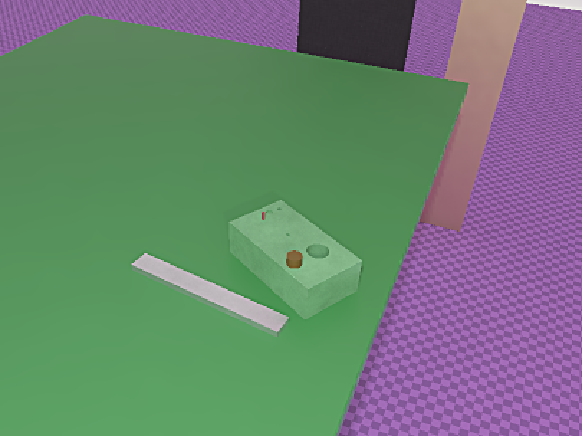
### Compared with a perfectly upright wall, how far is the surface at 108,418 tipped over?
around 90°

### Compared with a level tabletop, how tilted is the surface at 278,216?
around 2°

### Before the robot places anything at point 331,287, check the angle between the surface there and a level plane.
around 89°

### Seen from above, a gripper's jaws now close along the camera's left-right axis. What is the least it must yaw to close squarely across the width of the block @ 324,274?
around 42°

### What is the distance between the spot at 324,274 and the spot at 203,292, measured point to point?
around 6 inches

